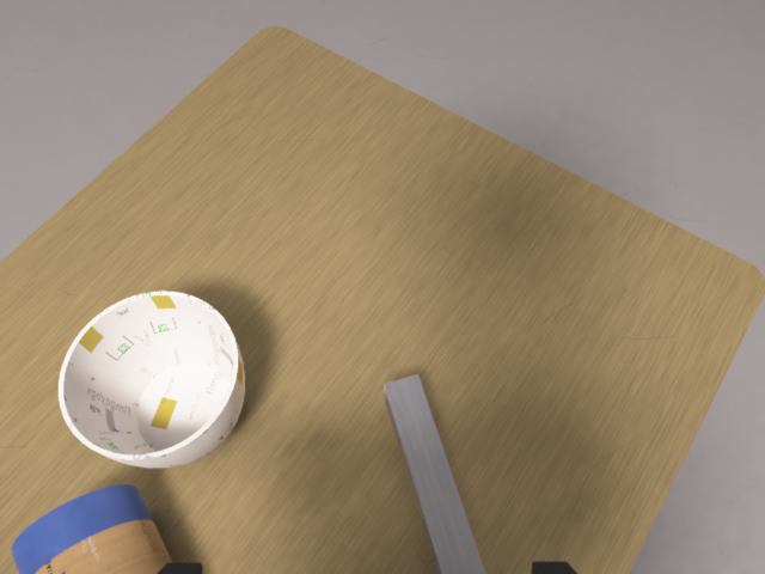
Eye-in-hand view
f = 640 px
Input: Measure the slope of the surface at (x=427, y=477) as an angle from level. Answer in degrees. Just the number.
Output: 0
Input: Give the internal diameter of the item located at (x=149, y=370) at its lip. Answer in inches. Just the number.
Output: 2.5
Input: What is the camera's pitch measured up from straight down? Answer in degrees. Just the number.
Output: 28
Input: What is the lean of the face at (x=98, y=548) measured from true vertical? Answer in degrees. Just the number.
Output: 66
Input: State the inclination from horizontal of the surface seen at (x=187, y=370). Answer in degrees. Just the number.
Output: 1
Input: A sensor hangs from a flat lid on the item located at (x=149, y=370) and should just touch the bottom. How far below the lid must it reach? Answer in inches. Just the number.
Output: 1.9
